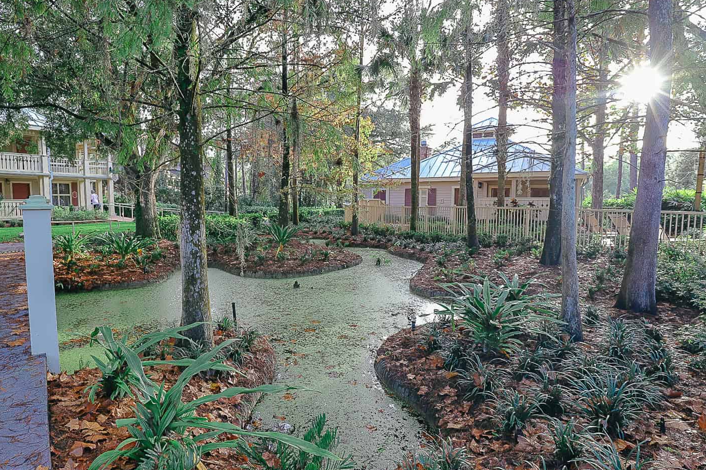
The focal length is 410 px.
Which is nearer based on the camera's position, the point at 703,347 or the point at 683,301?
the point at 703,347

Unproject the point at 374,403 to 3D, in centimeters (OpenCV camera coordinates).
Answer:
(18, 153, 372)

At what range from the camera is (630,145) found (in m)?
16.5

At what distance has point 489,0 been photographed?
5.24 m

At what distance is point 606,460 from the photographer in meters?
2.37

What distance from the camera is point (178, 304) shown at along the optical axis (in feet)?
21.8

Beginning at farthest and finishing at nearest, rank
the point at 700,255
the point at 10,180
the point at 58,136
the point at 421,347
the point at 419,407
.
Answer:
the point at 10,180
the point at 58,136
the point at 700,255
the point at 421,347
the point at 419,407

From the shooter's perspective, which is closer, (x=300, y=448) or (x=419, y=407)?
(x=300, y=448)

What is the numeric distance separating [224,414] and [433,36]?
412 centimetres

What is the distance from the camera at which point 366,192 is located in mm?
25333

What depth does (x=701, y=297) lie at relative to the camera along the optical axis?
5427 millimetres

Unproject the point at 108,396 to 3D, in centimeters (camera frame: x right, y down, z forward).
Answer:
(-183, 121, 293)

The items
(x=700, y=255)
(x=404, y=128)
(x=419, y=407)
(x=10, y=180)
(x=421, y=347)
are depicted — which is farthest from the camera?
(x=404, y=128)

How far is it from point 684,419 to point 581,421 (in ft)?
2.32

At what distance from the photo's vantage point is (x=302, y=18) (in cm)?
356

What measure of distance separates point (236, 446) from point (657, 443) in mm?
2621

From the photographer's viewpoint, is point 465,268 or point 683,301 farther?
point 465,268

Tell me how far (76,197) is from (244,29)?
24.5 meters

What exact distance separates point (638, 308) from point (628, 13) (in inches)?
162

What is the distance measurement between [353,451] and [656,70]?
5704mm

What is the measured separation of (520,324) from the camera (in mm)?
4421

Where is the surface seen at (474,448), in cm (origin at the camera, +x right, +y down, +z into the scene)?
(82, 147, 288)

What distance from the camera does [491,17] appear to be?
528cm
